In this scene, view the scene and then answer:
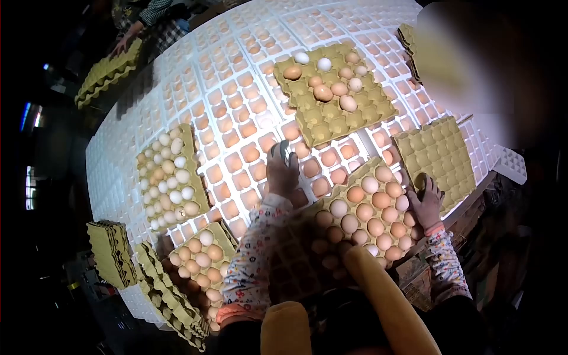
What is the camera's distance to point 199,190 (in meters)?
0.47

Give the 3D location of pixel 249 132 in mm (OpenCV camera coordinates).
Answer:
(-145, -145, 521)

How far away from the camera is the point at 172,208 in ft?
1.47

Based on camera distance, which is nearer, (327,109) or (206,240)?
(206,240)

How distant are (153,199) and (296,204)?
0.47 m

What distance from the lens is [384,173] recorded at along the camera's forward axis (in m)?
0.43

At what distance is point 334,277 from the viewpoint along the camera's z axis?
0.41 meters

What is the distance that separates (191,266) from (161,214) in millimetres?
201

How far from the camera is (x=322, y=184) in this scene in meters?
0.49

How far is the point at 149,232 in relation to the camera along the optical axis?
0.49 metres

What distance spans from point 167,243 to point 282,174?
1.619ft

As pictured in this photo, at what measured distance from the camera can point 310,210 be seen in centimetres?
45.0

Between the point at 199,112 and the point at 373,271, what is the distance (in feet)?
2.18

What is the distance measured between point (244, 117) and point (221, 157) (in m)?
0.14

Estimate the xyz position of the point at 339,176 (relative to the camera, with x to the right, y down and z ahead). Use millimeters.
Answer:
(116, -10, 498)

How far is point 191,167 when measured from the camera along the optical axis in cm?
47.4

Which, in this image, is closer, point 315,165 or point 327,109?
point 327,109

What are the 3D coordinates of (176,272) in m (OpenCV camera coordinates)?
(-0.357, 0.272, 0.397)

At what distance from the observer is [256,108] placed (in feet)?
1.67

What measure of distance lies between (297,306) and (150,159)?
2.035 feet
